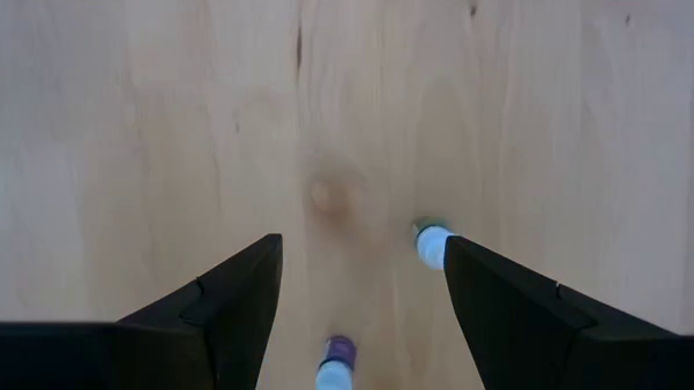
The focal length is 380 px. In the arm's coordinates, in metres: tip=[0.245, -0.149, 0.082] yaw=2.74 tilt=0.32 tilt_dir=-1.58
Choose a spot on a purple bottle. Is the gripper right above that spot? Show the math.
Purple bottle: pixel (336, 361)
Where the gripper would land: (368, 211)
Gap right in the picture ≈ -0.016 m
Gap up in the picture ≈ -0.073 m
Picture right, in the arm's axes = (cos(yaw), sin(yaw)) = (cos(2.74), sin(2.74)) = (-0.920, 0.391)
Picture up, in the arm's axes = (-sin(yaw), cos(yaw)) = (-0.391, -0.920)
Move = gap right * picture right + gap up * picture up = -0.016 * (-0.920, 0.391) + (-0.073) * (-0.391, -0.920) = (0.043, 0.061) m
Target = tip + move = (0.245, -0.149) + (0.043, 0.061) = (0.288, -0.088) m
Length of the move = sqrt(0.043^2 + 0.061^2) = 0.075 m
Lined up (within 0.02 m)? 0.075 >= 0.02, so no
